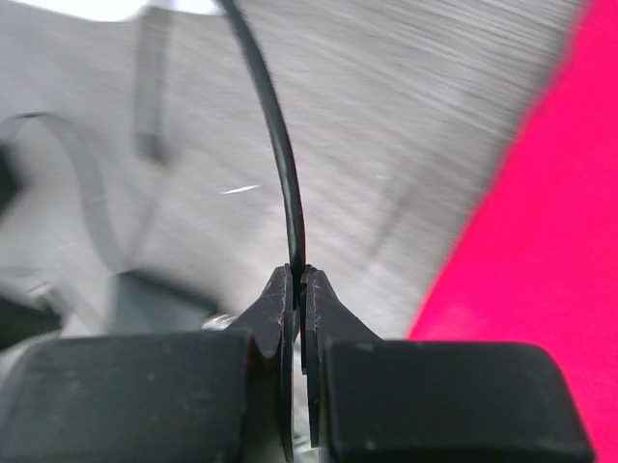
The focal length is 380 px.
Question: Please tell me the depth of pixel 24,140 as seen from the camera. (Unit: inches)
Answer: 15.7 inches

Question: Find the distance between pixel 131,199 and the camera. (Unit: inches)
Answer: 13.7 inches

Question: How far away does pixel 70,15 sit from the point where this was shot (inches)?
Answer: 13.7 inches

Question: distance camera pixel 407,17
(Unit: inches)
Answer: 9.2 inches

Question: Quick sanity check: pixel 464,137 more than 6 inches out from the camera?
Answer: Yes

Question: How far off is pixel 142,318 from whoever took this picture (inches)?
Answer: 12.9 inches

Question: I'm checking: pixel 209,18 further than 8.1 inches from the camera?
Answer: Yes

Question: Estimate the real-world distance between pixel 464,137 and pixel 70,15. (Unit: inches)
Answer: 14.5 inches

